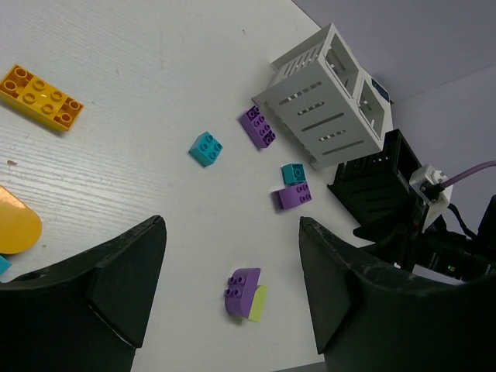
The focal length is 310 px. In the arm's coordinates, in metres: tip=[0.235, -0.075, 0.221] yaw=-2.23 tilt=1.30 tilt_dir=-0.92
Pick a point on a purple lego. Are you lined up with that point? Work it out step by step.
Purple lego: pixel (240, 294)
Spot straight below the gripper: (92, 253)
Error right in the image ≈ 0.170 m
Error up in the image ≈ -0.039 m
Image right, in the arm's axes = (cos(yaw), sin(yaw)) = (cos(-2.23), sin(-2.23)) = (-0.612, -0.790)
Image up, in the arm's axes = (-sin(yaw), cos(yaw)) = (0.790, -0.612)
Move = error right · image right + error up · image up = 0.170 · (-0.612, -0.790) + (-0.039) · (0.790, -0.612) = (-0.135, -0.110) m
New position = tip + move = (0.235, -0.075) + (-0.135, -0.110) = (0.100, -0.185) m
Distance to move = √((-0.135)² + (-0.110)²) = 0.174 m
Lined up (within 0.02 m)? 0.174 ≥ 0.02, so no
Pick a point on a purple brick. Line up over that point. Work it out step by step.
Purple brick: pixel (295, 195)
Spot straight below the gripper: (92, 253)
Error right in the image ≈ 0.267 m
Error up in the image ≈ 0.103 m
Image right, in the arm's axes = (cos(yaw), sin(yaw)) = (cos(-2.23), sin(-2.23)) = (-0.612, -0.790)
Image up, in the arm's axes = (-sin(yaw), cos(yaw)) = (0.790, -0.612)
Move = error right · image right + error up · image up = 0.267 · (-0.612, -0.790) + 0.103 · (0.790, -0.612) = (-0.082, -0.274) m
New position = tip + move = (0.235, -0.075) + (-0.082, -0.274) = (0.153, -0.349) m
Distance to move = √((-0.082)² + (-0.274)²) = 0.286 m
Lined up before the move (within 0.02 m)? 0.286 ≥ 0.02, so no
